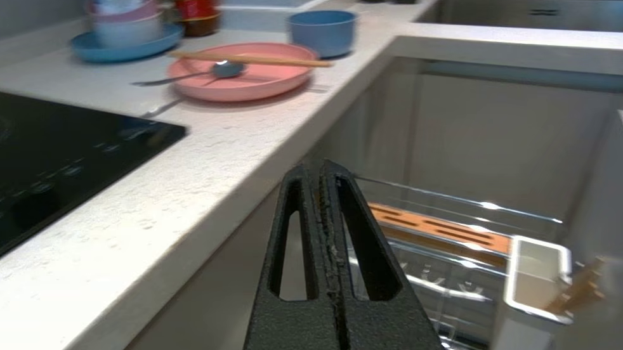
Prompt: Depth to the rack at pixel <448, 235>, please. [millimeters] Tell me briefly.
Response: 698 mm.

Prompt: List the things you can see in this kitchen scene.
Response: A black cooktop, a pink plate with utensils on it, a blue plate with stacked bowls, a blue cup or bowl, a light countertop, an open drawer with a wire rack, an orange slotted piece and a white container, and a black gripper are in view.

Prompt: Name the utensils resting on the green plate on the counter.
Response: The plate is pink, not green.

Prompt: Find the real distance, not the image one, between pixel <75, 193> and the rack at pixel <448, 235>. [millimeters] Tell me briefly.
Response: It comes to 570 mm.

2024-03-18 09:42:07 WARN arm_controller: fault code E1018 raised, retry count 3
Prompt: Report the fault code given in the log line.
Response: The fault code in the log line is E1018.

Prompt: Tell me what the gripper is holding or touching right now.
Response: Nothing; its fingers are closed and empty.

